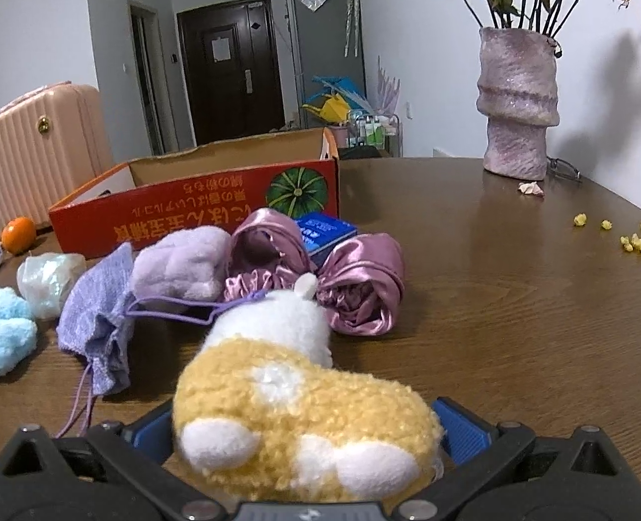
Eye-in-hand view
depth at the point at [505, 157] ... 50.7 cm
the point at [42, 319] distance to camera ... 24.6 cm
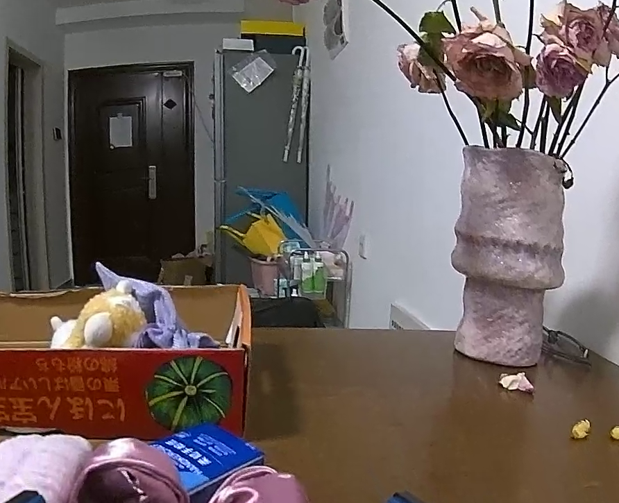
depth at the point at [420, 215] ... 140.2 cm
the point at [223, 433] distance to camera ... 29.9 cm
